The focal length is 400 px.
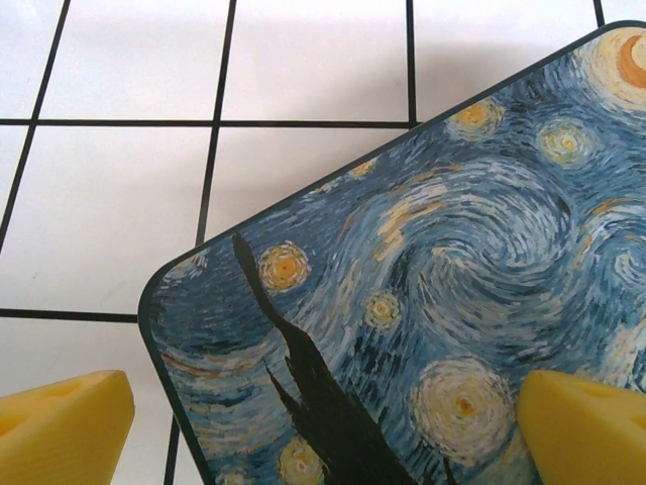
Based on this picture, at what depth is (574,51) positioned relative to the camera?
4.56 inches

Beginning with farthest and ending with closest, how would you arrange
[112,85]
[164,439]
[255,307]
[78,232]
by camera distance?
[112,85]
[78,232]
[164,439]
[255,307]

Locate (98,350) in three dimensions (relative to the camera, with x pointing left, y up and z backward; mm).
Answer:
(99, -47, -176)

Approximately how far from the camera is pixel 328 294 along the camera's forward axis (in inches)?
4.20

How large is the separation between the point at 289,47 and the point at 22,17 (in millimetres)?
160

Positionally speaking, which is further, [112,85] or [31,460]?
[112,85]

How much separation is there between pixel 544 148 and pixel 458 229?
0.03 m

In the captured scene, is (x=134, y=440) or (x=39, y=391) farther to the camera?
(x=134, y=440)

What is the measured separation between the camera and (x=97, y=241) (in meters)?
0.19

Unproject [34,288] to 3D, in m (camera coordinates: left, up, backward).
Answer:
(0.134, -0.020, -0.185)

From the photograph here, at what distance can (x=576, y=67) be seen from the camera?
11.4cm

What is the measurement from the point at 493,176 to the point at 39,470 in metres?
0.12

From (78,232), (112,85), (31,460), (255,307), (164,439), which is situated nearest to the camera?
(31,460)

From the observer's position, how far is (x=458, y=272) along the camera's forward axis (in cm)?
10.5

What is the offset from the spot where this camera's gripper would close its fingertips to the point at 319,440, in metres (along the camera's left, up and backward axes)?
(0.002, -0.014, -0.005)

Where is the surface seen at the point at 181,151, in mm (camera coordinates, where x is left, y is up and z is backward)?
(71, 47, -201)

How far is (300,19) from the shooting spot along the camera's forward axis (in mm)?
219

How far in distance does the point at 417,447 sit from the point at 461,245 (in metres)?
0.05

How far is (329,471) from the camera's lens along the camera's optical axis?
0.10 meters

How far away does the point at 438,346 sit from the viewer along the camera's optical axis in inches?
4.00

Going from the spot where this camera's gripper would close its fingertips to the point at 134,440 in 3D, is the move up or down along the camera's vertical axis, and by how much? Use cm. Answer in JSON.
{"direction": "down", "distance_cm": 4.7}

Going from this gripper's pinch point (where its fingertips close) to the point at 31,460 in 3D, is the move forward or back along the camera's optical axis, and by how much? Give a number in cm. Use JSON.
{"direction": "back", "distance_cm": 3.0}

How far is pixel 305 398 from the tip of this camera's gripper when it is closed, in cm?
1.1

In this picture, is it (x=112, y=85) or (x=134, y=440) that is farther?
(x=112, y=85)

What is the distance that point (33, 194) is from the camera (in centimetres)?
19.9

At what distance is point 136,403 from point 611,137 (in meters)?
0.20

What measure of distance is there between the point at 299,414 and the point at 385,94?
0.532 ft
